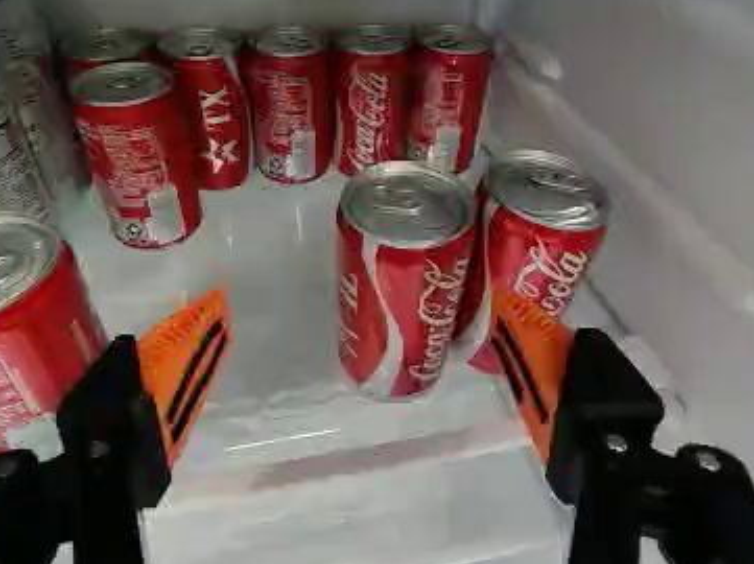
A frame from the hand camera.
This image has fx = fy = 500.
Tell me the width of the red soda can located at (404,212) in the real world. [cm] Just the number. 5.2
